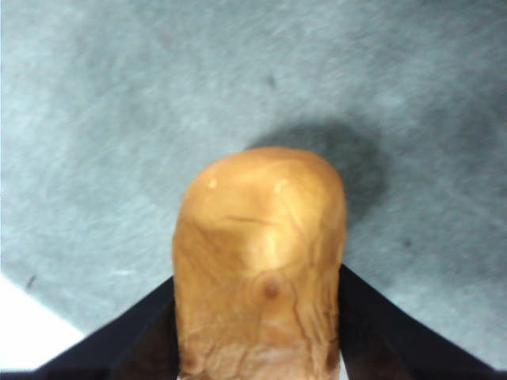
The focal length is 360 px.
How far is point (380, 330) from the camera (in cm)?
7.9
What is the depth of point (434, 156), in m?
0.114
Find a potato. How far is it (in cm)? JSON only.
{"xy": [261, 262], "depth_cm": 8.0}
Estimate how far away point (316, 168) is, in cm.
9.1
